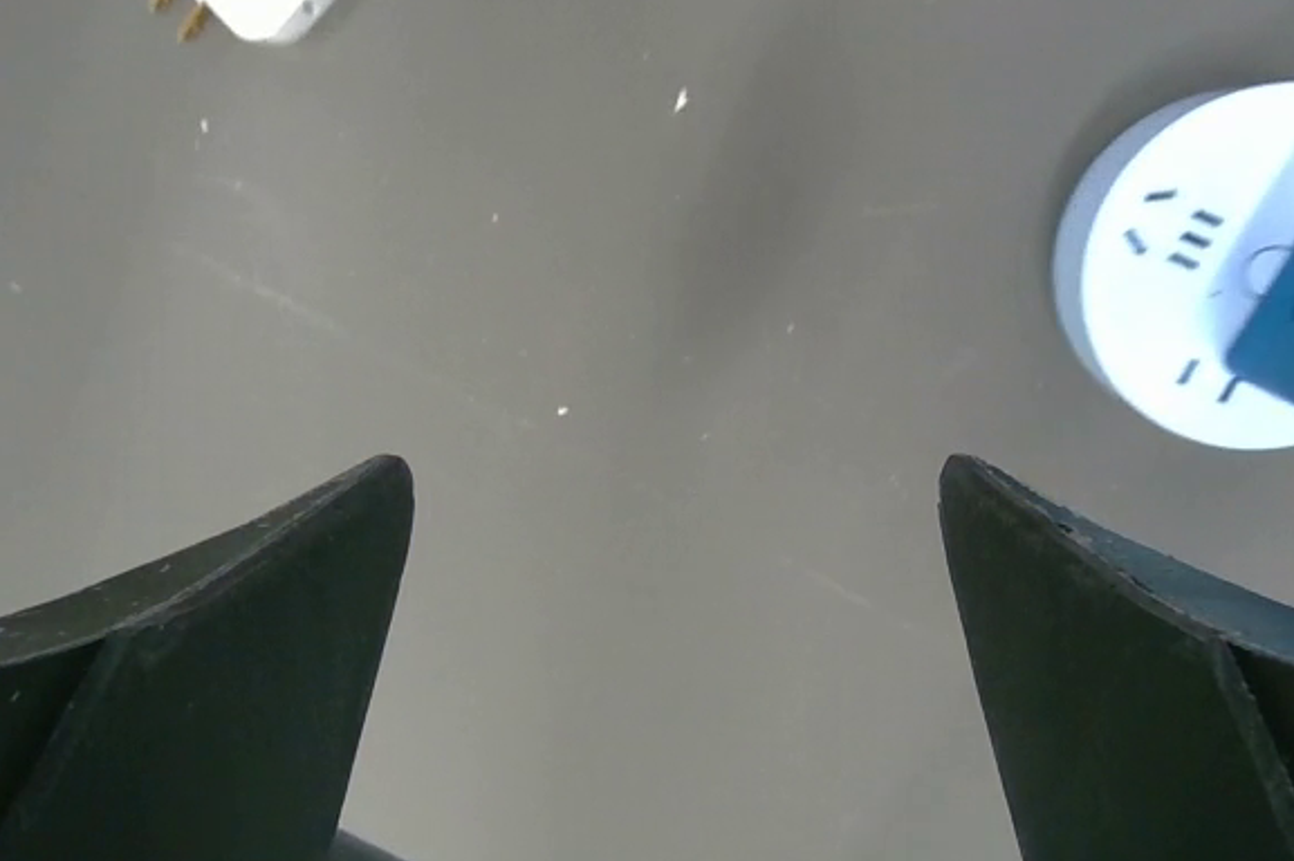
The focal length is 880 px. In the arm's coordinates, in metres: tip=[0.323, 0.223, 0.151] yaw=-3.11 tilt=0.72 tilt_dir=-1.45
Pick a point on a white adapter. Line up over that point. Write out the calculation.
White adapter: at (1182, 223)
Spot straight below the gripper: (716, 352)
Gap right in the image ≈ 0.126 m
Gap up in the image ≈ 0.043 m
Image right, in the arm's axes = (cos(yaw), sin(yaw)) = (cos(-3.11), sin(-3.11)) = (-1.000, -0.032)
Image up, in the arm's axes = (-sin(yaw), cos(yaw)) = (0.032, -1.000)
Move = gap right * image right + gap up * image up = 0.126 * (-1.000, -0.032) + 0.043 * (0.032, -1.000) = (-0.125, -0.047) m
Goal = tip + move = (0.323, 0.223) + (-0.125, -0.047) = (0.198, 0.176) m
Distance to move = sqrt((-0.125)^2 + (-0.047)^2) = 0.134 m
Lined up to begin with (within 0.02 m)? 0.134 >= 0.02, so no
